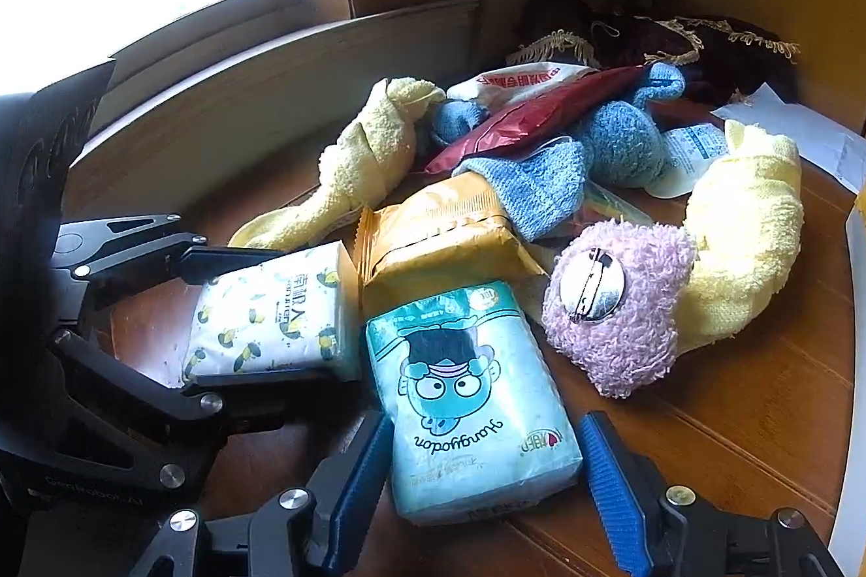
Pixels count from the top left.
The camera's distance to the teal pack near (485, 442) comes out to 11 cm.
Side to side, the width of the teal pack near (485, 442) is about 5 cm.
